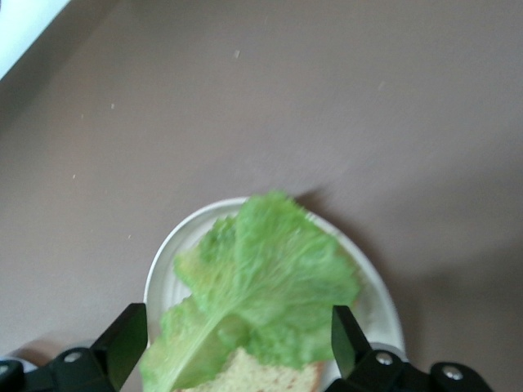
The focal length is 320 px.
The plate at (374, 310), relative to the gripper: left side or right side?

Right

Give the along-axis distance from the fingertip plane to the plate at (374, 310). In mm, please.

32 millimeters

